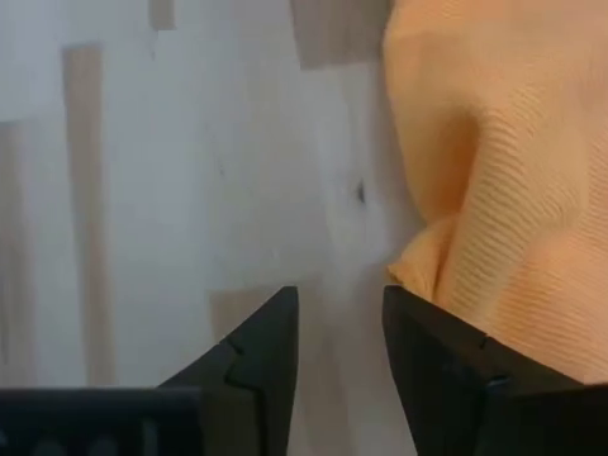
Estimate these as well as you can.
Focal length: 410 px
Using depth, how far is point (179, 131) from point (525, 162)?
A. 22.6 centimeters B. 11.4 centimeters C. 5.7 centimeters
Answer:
B
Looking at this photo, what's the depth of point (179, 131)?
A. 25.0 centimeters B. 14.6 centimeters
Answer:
B
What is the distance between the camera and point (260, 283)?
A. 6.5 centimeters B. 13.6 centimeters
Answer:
B
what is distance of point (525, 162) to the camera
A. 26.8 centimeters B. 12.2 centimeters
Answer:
B
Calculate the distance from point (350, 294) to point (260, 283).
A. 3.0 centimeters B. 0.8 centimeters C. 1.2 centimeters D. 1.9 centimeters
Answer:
A
